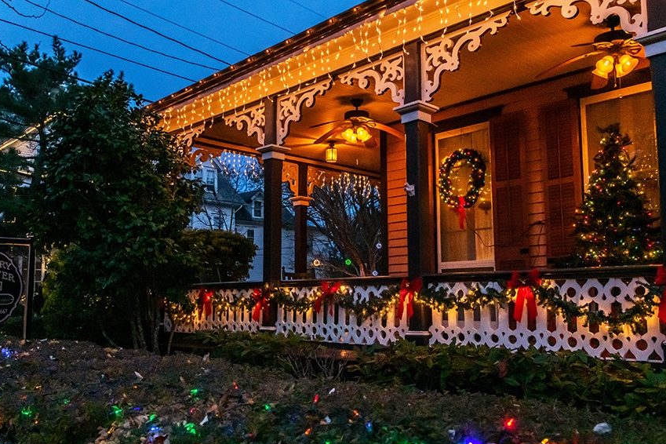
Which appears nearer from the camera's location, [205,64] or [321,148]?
[321,148]

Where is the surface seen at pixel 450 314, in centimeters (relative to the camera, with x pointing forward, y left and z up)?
(667, -123, -97)

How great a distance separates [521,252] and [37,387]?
23.4 ft

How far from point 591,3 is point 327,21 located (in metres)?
3.19

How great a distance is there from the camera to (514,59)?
814 cm

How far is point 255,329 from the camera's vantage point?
8.71 meters

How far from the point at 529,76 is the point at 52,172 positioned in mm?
6550

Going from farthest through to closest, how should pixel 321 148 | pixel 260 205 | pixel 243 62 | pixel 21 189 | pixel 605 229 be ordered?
1. pixel 260 205
2. pixel 21 189
3. pixel 321 148
4. pixel 243 62
5. pixel 605 229

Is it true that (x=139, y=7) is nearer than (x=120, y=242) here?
No

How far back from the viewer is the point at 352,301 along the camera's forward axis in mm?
7484

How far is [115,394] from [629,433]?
6.49ft

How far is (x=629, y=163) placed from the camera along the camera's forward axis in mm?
7758

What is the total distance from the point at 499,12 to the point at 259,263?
34.0 meters

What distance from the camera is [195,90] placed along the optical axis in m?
10.2

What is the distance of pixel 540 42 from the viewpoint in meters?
7.64

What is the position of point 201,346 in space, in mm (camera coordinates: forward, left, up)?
(9014, 1914, -1815)

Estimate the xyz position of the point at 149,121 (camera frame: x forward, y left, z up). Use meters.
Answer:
(9.21, 2.73, 1.50)

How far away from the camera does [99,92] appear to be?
8585 millimetres

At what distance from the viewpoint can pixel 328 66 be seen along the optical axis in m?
8.33

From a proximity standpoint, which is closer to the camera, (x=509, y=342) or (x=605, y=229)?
(x=509, y=342)

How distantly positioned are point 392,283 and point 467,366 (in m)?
1.88

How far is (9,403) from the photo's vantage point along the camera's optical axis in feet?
9.12

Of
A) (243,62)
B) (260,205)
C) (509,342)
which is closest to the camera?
(509,342)
